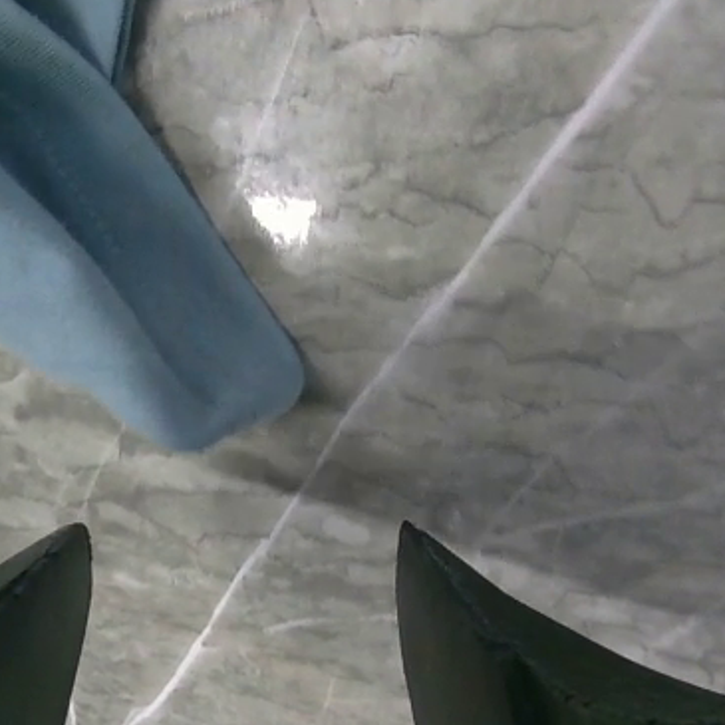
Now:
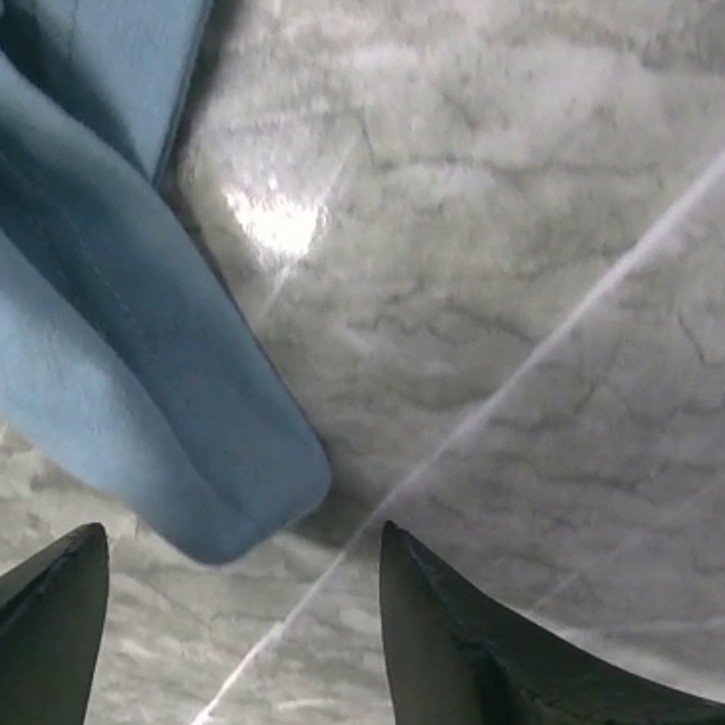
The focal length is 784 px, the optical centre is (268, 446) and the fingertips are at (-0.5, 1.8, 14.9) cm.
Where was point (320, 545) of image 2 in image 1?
[299, 453]
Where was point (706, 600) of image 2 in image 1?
[680, 476]
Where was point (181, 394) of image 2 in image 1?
[151, 298]
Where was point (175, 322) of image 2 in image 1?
[142, 224]
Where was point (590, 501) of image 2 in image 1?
[559, 380]
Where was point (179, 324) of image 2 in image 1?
[146, 226]
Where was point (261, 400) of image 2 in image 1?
[230, 299]
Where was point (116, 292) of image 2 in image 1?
[81, 196]
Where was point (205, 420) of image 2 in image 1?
[173, 317]
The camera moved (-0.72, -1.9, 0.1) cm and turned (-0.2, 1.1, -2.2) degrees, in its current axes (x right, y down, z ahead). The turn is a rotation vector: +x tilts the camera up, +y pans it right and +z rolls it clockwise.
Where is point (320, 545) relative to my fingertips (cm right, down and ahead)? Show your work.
In image 1: (299, 453)
Lens distortion: small
Corrected for the turn = (299, 453) rotated by (0.2, -1.1, 2.2) degrees = (284, 451)
Shift in y = 451 - 545 = -94 px
Pixels from centre = 451 - 446 = 5 px
Depth = (focal length × move down - pixels from centre × move ahead) / shift = (784 × (-1.9) - 5 × 0.1) / (-94) = (-1489.6 - 0.5) / (-94) = -1490.1 / (-94) = 15.9 cm
Right of the camera = (x - centre x) × depth / focal length = (320 - 268) × 15.9 / 784 = 1.1 cm
Down from the camera = (y - centre y) × depth / focal length = (545 - 446) × 15.9 / 784 = 2.0 cm
From the fingertips = (right, down, depth) - fingertips = (1.1, 2.0, 15.9) - (-0.5, 1.8, 14.9) = (1.6, 0.2, 1.0) cm
If I closed now, would that point be between the fingertips? maybe
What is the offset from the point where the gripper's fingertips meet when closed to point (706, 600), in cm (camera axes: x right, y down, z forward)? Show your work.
In image 1: (680, 476)
Lens distortion: small
Corrected for the turn = (680, 476) rotated by (0.2, -1.1, 2.2) degrees = (660, 488)
Shift in y = 488 - 600 = -112 px
Pixels from centre = 488 - 446 = 42 px
Depth = (focal length × move down - pixels from centre × move ahead) / shift = (784 × (-1.9) - 42 × 0.1) / (-112) = (-1489.6 - 4.2) / (-112) = -1493.8 / (-112) = 13.3 cm
Right of the camera = (x - centre x) × depth / focal length = (706 - 268) × 13.3 / 784 = 7.4 cm
Down from the camera = (y - centre y) × depth / focal length = (600 - 446) × 13.3 / 784 = 2.6 cm
From the fingertips = (right, down, depth) - fingertips = (7.4, 2.6, 13.3) - (-0.5, 1.8, 14.9) = (7.9, 0.8, -1.6) cm
If I closed now, would that point be between the fingertips? no
